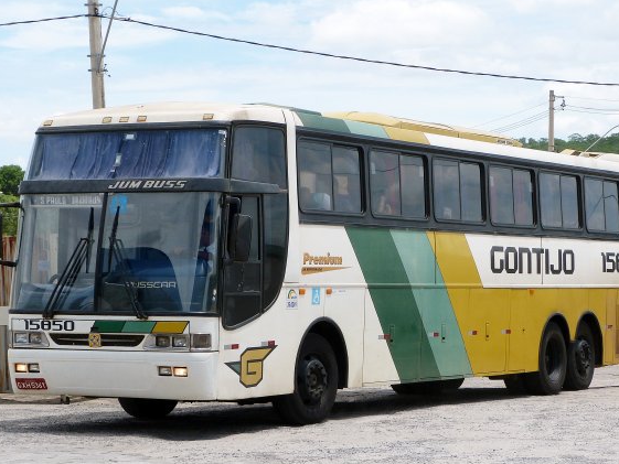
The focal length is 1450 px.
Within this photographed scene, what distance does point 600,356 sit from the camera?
23.3 meters

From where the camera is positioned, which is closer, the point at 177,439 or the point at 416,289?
the point at 177,439

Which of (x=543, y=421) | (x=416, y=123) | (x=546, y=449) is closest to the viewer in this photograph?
(x=546, y=449)

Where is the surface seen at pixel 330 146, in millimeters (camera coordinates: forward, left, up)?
(16670, -242, 993)

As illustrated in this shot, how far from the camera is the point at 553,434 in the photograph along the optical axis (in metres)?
14.7

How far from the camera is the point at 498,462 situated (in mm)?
12282

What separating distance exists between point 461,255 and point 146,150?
569 centimetres

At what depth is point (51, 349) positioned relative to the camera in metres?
15.0

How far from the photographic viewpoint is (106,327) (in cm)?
1469

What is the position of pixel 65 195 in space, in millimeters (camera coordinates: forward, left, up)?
(15236, 2571, 384)

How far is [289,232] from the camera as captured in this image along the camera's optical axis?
15.6 m

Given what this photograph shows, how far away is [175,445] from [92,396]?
138 centimetres

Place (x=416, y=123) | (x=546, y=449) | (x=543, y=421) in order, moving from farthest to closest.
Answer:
(x=416, y=123)
(x=543, y=421)
(x=546, y=449)

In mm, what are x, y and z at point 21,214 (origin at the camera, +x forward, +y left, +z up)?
(15587, 3107, 190)

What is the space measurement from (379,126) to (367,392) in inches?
238

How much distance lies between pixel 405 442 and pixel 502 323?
21.8ft

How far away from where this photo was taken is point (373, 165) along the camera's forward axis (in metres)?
17.5

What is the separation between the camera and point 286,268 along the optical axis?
51.1ft

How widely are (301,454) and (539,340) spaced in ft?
29.9

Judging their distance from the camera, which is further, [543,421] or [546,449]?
[543,421]

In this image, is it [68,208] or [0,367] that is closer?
[68,208]

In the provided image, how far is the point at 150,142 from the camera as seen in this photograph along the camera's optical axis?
600 inches

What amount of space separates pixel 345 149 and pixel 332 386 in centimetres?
280
